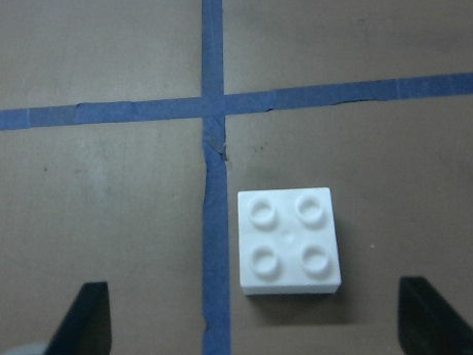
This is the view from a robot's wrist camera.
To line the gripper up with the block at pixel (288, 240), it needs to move 0.012 metres right.
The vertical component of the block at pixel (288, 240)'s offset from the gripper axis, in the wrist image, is 0.018 metres up.
